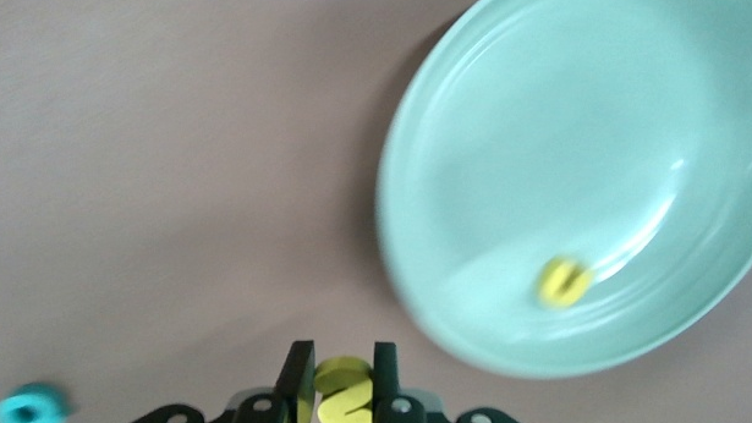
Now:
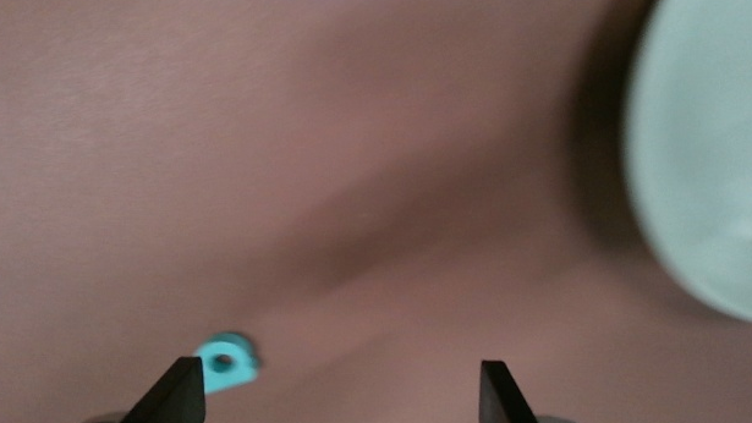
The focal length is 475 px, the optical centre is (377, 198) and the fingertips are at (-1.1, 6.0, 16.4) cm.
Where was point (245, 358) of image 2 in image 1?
[52, 408]
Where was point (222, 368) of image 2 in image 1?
[26, 419]
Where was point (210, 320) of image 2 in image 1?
[15, 372]
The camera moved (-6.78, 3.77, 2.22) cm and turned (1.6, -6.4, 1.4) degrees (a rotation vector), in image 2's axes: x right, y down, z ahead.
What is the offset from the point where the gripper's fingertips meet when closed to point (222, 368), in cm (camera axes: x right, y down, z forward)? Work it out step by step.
Match in image 1: (26, 419)
Lens distortion: small
Corrected for the turn = (26, 419) rotated by (-1.6, 6.4, -1.4) degrees = (103, 426)
Shift in x = 103 - 222 = -119 px
Pixels from centre = 103 - 377 = -274 px
Depth = (focal length * move right - pixels from centre * move ahead) / shift = (475 * (-6.78) - (-274) * 2.22) / (-119) = (-3220.5 - (-608.28)) / (-119) = -2612.22 / (-119) = 22.0 cm
Right of the camera = (x - centre x) * depth / focal length = (222 - 377) * 22.0 / 475 = -7.2 cm
Down from the camera = (y - centre y) * depth / focal length = (368 - 198) * 22.0 / 475 = 7.9 cm
Offset = (right, down, depth) - fingertips = (-7.2, 7.9, 22.0) - (-1.1, 6.0, 16.4) = (-6.1, 1.9, 5.6) cm
Between the fingers? no
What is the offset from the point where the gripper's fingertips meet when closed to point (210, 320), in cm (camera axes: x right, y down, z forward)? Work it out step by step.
Match in image 1: (15, 372)
Lens distortion: small
Corrected for the turn = (15, 372) rotated by (-1.6, 6.4, -1.4) degrees = (94, 381)
Shift in x = 94 - 210 = -116 px
Pixels from centre = 94 - 377 = -283 px
Depth = (focal length * move right - pixels from centre * move ahead) / shift = (475 * (-6.78) - (-283) * 2.22) / (-116) = (-3220.5 - (-628.26)) / (-116) = -2592.24 / (-116) = 22.3 cm
Right of the camera = (x - centre x) * depth / focal length = (210 - 377) * 22.3 / 475 = -7.8 cm
Down from the camera = (y - centre y) * depth / focal length = (320 - 198) * 22.3 / 475 = 5.7 cm
Offset = (right, down, depth) - fingertips = (-7.8, 5.7, 22.3) - (-1.1, 6.0, 16.4) = (-6.7, -0.3, 5.9) cm
Between the fingers? no
